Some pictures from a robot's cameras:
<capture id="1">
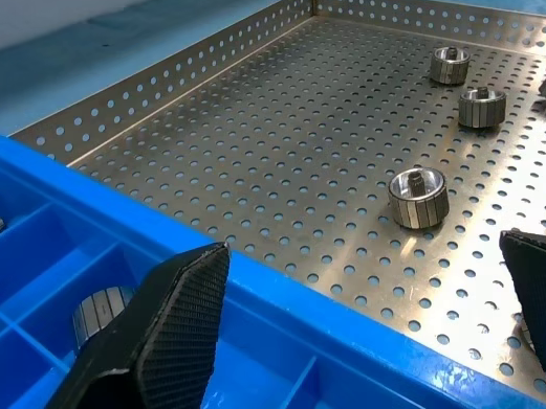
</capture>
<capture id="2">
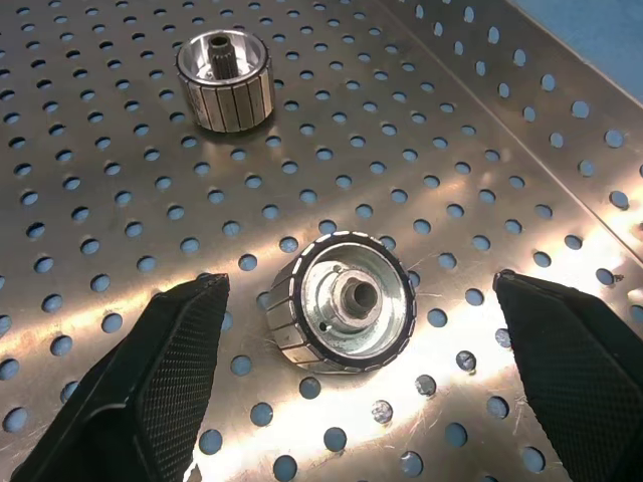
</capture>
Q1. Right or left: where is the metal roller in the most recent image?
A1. left

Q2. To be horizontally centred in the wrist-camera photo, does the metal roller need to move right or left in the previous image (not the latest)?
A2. left

